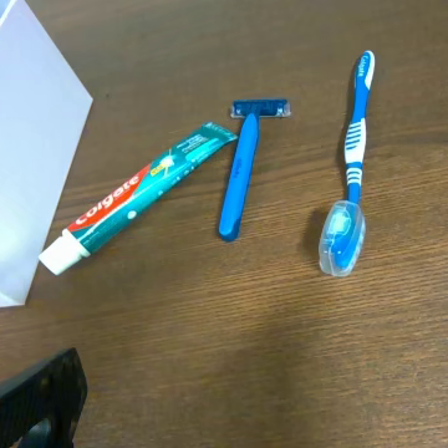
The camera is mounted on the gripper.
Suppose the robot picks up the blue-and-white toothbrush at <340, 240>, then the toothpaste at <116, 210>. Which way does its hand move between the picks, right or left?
left
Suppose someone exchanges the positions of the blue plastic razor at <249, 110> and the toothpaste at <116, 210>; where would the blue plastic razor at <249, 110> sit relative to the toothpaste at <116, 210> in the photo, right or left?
left
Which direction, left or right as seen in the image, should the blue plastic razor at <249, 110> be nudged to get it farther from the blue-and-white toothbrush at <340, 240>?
left
